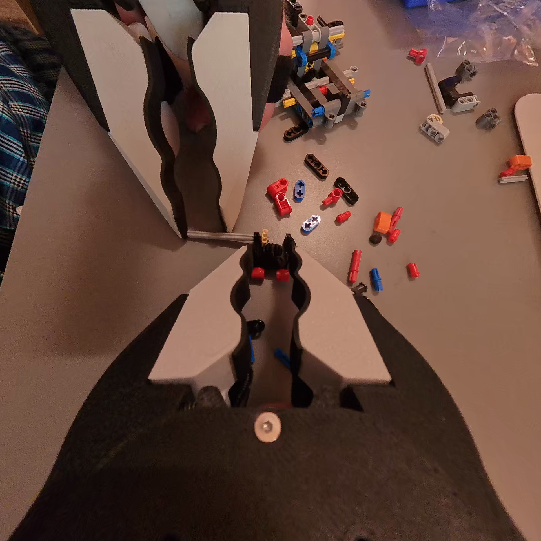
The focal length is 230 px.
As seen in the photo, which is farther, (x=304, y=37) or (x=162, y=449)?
(x=304, y=37)

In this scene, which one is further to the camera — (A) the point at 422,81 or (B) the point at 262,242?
(A) the point at 422,81

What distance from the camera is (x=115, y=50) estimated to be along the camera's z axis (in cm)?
9.4

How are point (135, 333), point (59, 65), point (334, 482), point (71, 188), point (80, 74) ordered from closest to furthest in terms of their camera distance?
point (334, 482) < point (80, 74) < point (135, 333) < point (71, 188) < point (59, 65)

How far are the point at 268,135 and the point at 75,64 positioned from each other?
0.121 metres

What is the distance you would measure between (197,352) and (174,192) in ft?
0.336

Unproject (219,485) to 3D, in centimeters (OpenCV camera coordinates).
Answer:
(-0.9, 3.9, 4.1)

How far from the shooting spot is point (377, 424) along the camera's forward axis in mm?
50

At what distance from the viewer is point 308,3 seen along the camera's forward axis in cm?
22.7

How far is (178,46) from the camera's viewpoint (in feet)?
0.371

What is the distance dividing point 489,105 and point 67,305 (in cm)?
37.7

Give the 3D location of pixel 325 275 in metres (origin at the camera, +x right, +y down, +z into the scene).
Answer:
(0.025, 0.003, 0.105)

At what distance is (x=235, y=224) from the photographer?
0.530 ft

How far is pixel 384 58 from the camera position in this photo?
21.5 centimetres

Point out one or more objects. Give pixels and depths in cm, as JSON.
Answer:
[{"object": "small black assembly", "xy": [270, 254], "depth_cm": 14.6}, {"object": "tan bush", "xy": [265, 235], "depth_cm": 15.0}, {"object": "plastic bag", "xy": [483, 29], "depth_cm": 22.0}, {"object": "partly built model", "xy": [322, 82], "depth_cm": 18.8}, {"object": "grey axle", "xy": [219, 235], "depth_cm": 15.2}]

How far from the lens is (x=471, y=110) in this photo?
207 mm

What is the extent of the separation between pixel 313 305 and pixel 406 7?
343mm

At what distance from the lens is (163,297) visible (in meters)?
0.145
